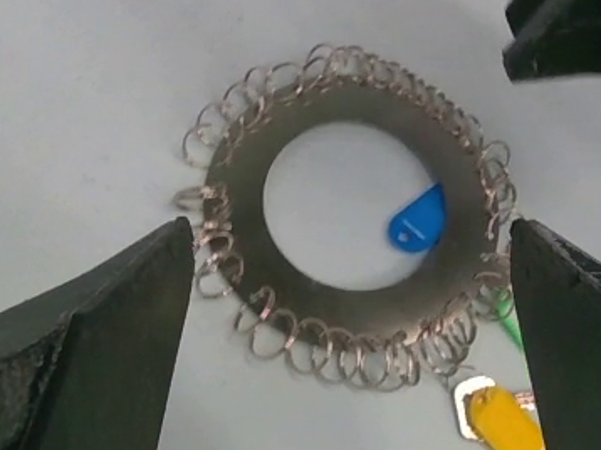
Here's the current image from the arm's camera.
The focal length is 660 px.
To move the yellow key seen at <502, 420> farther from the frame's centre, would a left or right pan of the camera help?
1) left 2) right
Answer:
1
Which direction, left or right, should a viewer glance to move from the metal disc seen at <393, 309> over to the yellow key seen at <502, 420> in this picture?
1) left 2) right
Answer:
2
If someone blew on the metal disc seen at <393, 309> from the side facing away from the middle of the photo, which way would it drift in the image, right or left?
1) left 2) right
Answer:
1
